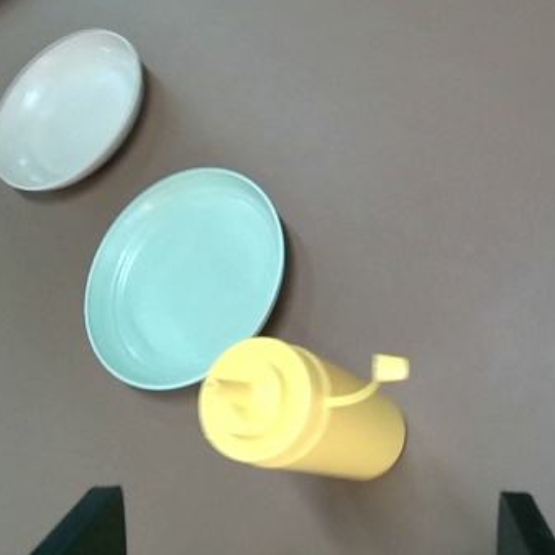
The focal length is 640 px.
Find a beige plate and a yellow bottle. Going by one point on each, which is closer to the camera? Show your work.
Beige plate: pixel (66, 109), depth ≈ 69.7 cm
Yellow bottle: pixel (299, 409), depth ≈ 30.4 cm
Depths: 30.4 < 69.7
Answer: yellow bottle
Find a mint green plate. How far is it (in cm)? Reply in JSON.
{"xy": [186, 276], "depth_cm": 55.3}
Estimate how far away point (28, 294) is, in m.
0.628
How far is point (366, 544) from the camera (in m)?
0.421
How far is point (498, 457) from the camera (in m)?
0.411
